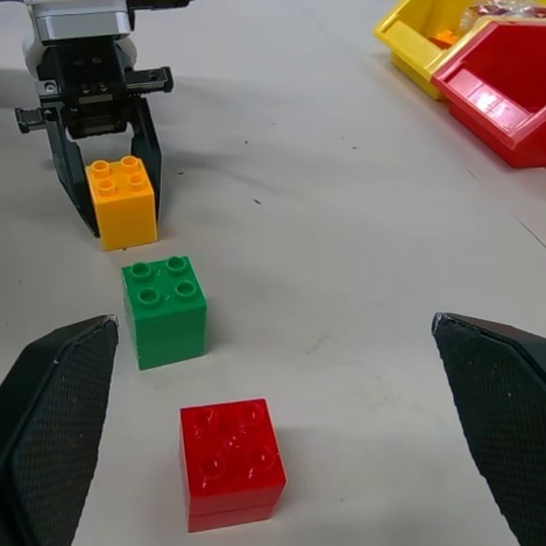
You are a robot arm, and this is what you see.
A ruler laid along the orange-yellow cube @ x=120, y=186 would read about 0.046m.
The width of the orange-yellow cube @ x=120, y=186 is 0.031m.
